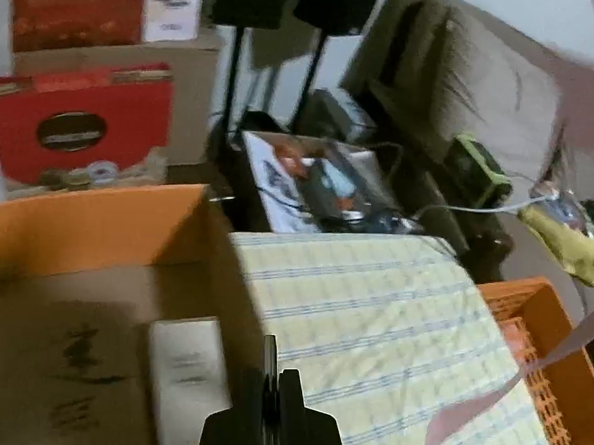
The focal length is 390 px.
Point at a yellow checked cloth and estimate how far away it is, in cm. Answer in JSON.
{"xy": [372, 327], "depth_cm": 39.7}
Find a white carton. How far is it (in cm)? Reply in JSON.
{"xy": [185, 379], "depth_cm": 25.7}
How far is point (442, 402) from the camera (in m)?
0.358
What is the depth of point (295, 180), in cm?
80.5
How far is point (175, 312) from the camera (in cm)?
35.0
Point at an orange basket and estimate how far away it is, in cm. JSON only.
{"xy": [582, 379], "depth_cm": 48.1}
